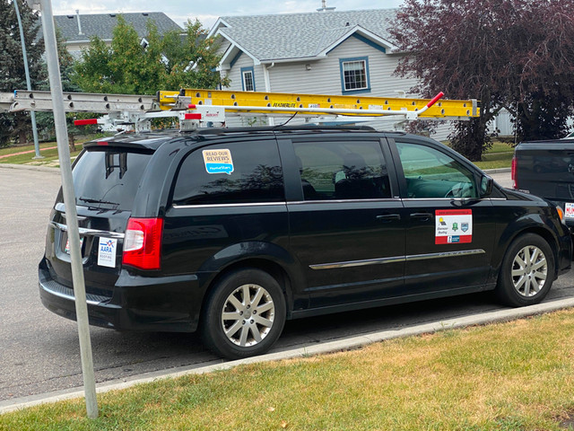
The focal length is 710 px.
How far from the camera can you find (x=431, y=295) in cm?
637

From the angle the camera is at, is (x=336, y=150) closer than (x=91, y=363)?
No

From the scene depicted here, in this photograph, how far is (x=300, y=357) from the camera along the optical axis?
5.18m

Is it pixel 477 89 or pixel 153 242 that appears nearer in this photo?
pixel 153 242

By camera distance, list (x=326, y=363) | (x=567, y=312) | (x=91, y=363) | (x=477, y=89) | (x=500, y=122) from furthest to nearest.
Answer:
(x=500, y=122), (x=477, y=89), (x=567, y=312), (x=326, y=363), (x=91, y=363)

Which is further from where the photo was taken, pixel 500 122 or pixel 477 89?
pixel 500 122

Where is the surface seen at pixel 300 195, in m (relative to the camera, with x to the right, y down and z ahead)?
(0.11, -0.16, 5.73)

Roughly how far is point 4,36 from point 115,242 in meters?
43.5

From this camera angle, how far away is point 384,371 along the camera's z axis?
181 inches

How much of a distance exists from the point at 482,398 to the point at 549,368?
0.75 meters

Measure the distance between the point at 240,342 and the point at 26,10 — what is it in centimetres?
4393

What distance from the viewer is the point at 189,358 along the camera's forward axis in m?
5.60

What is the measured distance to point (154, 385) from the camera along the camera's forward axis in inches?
177

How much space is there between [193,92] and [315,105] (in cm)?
134

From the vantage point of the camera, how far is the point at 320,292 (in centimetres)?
579

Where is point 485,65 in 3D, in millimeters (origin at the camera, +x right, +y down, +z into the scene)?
(6862, -5189, 24359)

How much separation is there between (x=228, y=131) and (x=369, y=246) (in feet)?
5.01

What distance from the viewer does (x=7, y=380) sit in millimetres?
5250

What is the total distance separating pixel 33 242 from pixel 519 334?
27.4 feet

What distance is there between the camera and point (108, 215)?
5.22 m

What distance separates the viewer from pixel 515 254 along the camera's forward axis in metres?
6.79

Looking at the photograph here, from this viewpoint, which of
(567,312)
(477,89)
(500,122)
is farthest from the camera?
(500,122)

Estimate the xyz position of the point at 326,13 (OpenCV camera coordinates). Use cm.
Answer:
(201, -1021, 3559)
